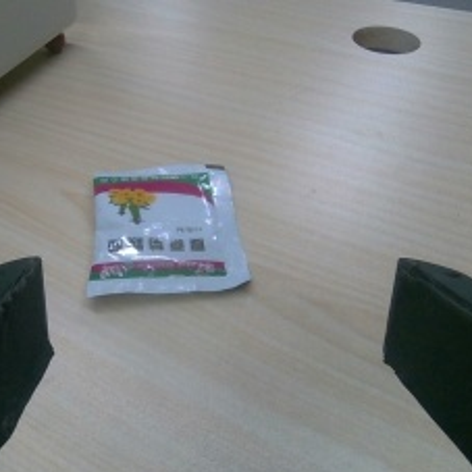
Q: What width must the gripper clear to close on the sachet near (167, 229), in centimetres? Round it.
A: Looks like 7 centimetres.
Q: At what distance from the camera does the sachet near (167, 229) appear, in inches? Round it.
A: About 8 inches.
